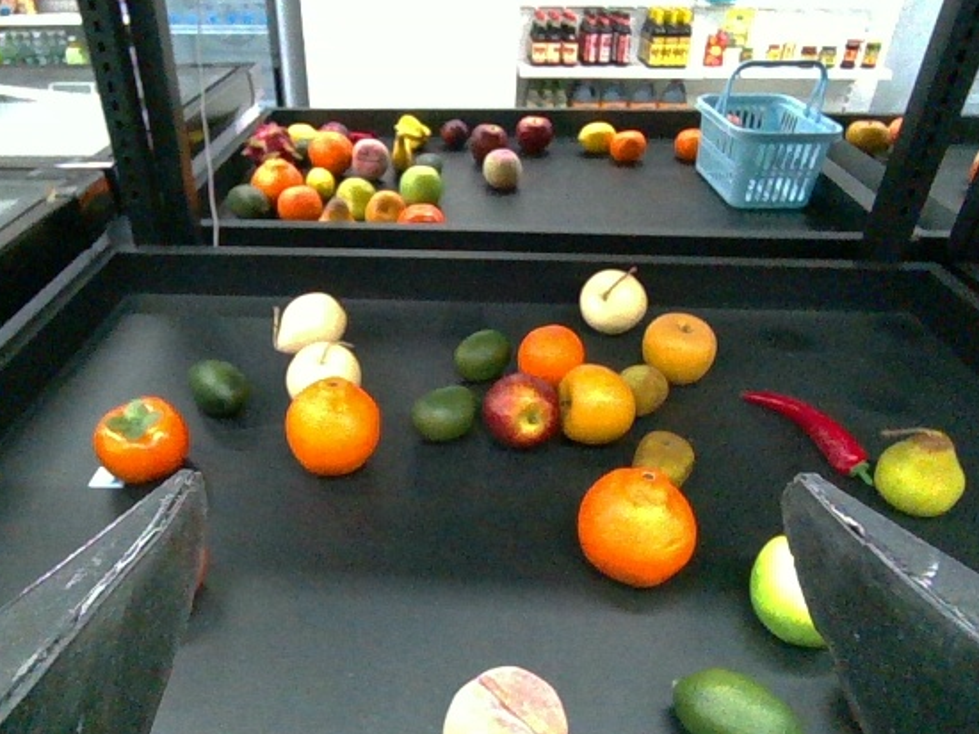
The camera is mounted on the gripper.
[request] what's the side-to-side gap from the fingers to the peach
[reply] For the fingers to line up with the peach, the hand should shift 40 millimeters right.
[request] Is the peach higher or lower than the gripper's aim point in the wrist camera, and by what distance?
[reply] In the wrist view, the vertical jog that puts the tool tip in line with the peach is 369 millimeters down.
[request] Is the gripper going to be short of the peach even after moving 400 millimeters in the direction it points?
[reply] No.
